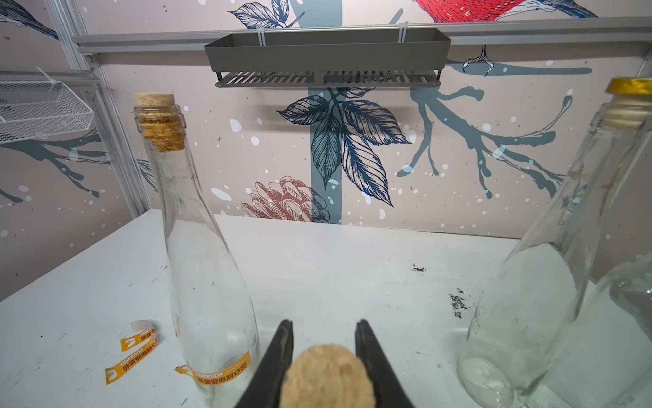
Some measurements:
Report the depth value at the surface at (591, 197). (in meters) 0.179 meters
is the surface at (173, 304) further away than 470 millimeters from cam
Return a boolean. false
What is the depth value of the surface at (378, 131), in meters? 0.560 meters
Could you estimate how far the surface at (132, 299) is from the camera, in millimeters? 420 millimeters
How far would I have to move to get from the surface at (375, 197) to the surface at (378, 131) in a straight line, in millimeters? 163 millimeters
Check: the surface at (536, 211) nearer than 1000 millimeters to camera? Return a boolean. true
